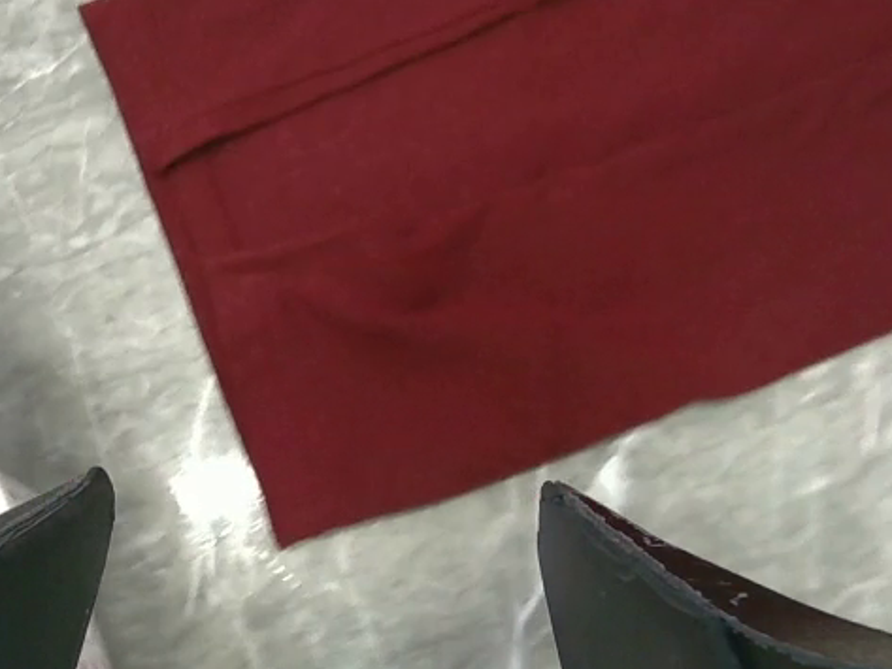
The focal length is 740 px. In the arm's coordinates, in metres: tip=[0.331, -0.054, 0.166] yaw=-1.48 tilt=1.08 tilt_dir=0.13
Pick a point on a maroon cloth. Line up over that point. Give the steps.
Maroon cloth: pixel (508, 206)
Going straight down, the gripper lands at: (365, 524)
Error right in the image ~ 0.060 m
Error up in the image ~ 0.132 m
Image right, in the arm's axes = (cos(yaw), sin(yaw)) = (cos(-1.48), sin(-1.48)) = (0.091, -0.996)
Image up, in the arm's axes = (-sin(yaw), cos(yaw)) = (0.996, 0.091)
Move = error right * image right + error up * image up = 0.060 * (0.091, -0.996) + 0.132 * (0.996, 0.091) = (0.137, -0.048) m
Goal = tip + move = (0.331, -0.054) + (0.137, -0.048) = (0.468, -0.102) m
Length of the move = sqrt(0.137**2 + (-0.048)**2) = 0.145 m
Lined up to begin with (within 0.02 m)? 0.145 >= 0.02, so no
